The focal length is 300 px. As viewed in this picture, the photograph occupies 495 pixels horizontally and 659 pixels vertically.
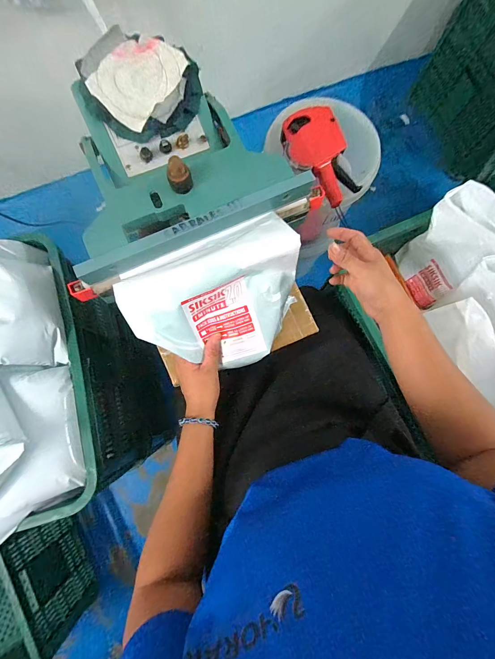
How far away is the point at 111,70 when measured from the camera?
410 millimetres

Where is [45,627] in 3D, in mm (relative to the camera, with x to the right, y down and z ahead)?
(-487, 719, 727)

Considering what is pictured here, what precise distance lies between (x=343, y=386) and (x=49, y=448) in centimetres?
48.4

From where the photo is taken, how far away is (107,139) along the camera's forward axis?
1.417 feet

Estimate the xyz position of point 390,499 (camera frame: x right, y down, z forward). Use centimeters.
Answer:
(12.3, 14.7, 25.9)

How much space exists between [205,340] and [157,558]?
0.265 meters

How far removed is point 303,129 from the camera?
636 millimetres

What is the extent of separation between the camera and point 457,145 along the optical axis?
1.188 m

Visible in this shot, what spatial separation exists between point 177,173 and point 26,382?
1.377ft

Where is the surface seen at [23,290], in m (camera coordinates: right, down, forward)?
(-0.382, -0.067, 0.513)

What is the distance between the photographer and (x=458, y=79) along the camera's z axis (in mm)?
1110

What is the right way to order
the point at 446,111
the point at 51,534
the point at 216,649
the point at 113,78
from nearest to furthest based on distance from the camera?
the point at 216,649 < the point at 113,78 < the point at 51,534 < the point at 446,111

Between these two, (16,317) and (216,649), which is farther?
(16,317)

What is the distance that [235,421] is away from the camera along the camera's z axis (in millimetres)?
475

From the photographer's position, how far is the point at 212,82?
140.1 cm

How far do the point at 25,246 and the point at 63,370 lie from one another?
0.835 feet

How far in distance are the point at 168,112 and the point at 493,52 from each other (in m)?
1.236

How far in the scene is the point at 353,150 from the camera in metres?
0.702

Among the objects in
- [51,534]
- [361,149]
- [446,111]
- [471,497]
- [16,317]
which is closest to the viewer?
[471,497]

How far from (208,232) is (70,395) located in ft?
1.216

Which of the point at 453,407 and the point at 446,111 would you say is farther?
the point at 446,111

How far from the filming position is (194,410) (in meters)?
0.429
